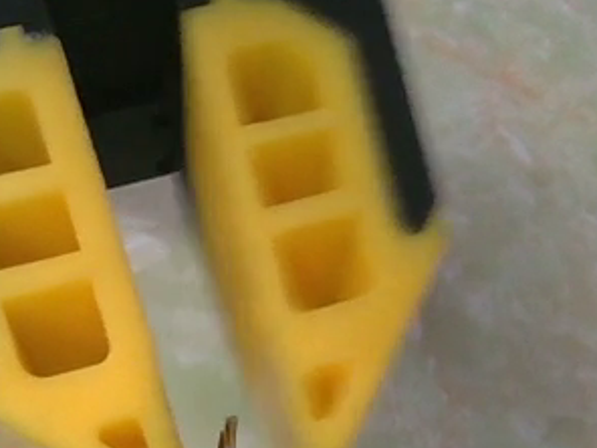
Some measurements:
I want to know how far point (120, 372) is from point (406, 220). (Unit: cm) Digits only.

4

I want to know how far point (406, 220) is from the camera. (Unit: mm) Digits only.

100

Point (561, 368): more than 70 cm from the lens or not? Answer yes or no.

no

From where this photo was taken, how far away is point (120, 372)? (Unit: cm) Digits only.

9

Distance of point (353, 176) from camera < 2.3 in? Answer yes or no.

no

